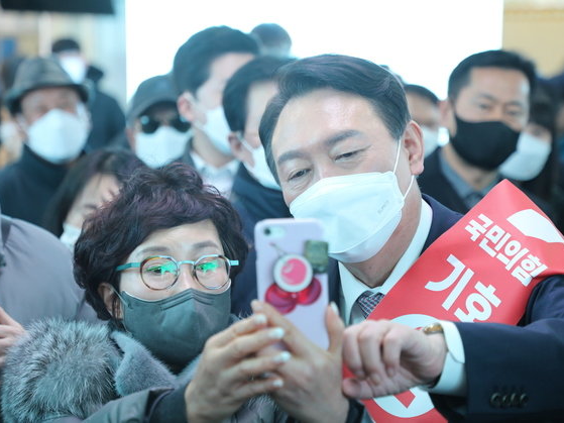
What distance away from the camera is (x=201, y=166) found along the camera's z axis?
461cm

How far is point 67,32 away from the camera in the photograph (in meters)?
14.4

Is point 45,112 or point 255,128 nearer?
point 255,128

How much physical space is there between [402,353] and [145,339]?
79cm

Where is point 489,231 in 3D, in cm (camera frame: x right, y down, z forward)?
(56, 5, 238)

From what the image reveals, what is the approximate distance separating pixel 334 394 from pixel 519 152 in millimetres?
4001

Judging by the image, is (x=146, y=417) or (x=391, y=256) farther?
(x=391, y=256)

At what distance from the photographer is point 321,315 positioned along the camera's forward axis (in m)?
1.68

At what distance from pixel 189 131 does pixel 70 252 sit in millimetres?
2369

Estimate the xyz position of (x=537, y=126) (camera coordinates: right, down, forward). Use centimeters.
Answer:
(161, -53, 553)

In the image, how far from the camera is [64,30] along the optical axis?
14.7 m

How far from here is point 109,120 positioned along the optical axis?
7321 mm

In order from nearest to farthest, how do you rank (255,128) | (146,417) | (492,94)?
(146,417) → (255,128) → (492,94)

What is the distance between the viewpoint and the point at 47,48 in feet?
46.8

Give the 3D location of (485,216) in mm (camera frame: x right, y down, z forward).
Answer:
(562, 14, 2419)

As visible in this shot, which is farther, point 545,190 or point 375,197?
point 545,190

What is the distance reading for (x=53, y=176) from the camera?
193 inches

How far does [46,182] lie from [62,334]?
2.80 meters

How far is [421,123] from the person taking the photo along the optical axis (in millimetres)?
5918

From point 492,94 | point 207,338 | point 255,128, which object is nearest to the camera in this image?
point 207,338

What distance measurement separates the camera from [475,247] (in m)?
2.35

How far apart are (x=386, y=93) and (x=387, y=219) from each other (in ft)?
1.20

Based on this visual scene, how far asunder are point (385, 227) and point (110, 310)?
2.64 feet
